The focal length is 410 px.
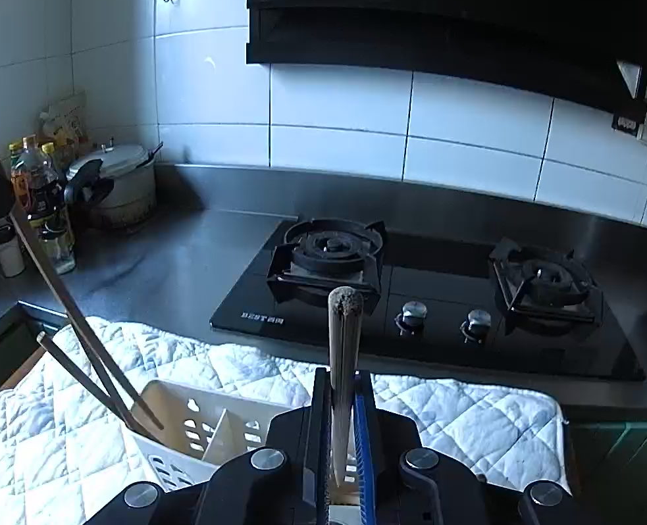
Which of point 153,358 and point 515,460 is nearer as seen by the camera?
point 515,460

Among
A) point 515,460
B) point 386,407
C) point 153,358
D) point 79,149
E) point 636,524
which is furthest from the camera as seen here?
point 79,149

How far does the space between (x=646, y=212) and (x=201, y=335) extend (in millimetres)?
1068

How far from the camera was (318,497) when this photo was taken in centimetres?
6.7

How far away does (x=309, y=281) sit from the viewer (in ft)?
2.37

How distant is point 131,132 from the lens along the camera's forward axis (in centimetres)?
101.8

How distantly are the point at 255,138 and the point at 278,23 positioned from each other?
0.30 metres

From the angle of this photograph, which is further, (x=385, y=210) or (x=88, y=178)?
(x=385, y=210)

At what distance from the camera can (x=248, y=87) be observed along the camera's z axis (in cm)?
90.3

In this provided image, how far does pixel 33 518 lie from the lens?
281 mm

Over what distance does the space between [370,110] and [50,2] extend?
3.198 ft

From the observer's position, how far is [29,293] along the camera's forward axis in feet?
2.23

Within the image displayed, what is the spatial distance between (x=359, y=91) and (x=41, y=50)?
89.3 cm

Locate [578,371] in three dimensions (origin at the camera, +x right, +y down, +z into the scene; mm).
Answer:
(405, 170, 536)

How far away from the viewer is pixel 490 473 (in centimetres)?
37.2

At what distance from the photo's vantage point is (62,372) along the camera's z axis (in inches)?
18.66

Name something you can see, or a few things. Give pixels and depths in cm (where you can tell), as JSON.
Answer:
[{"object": "white diamond-quilted cloth", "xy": [469, 411], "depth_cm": 45.0}, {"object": "glossy black hob", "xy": [423, 293]}, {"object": "white slotted basket", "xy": [180, 434], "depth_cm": 32.2}]

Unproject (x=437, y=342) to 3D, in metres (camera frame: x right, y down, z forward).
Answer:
(0.177, 0.124, 0.605)
